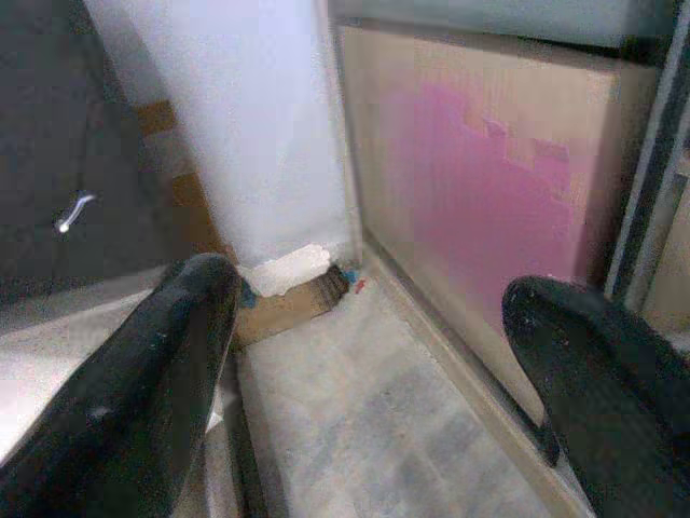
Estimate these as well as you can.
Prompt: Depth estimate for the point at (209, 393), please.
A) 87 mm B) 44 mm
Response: A)

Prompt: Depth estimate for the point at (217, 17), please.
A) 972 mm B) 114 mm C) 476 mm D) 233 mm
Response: A)

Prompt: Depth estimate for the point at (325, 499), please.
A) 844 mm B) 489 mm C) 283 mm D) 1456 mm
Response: A)

